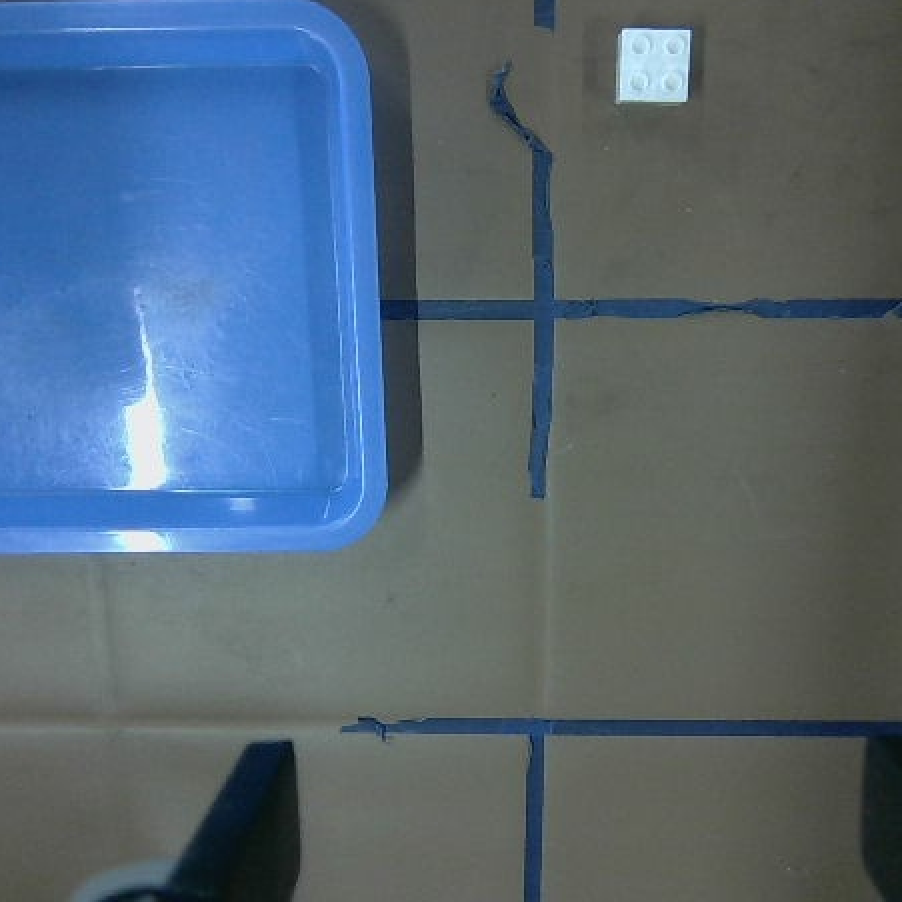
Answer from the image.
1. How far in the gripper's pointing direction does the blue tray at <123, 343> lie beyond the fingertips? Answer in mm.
I'd say 332 mm.
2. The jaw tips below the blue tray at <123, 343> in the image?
Yes.
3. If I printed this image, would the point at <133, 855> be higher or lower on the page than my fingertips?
The point at <133, 855> is lower in the image.
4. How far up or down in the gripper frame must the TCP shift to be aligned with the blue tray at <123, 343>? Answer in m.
Move 0.063 m up.
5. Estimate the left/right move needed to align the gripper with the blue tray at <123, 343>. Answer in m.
0.212 m left.
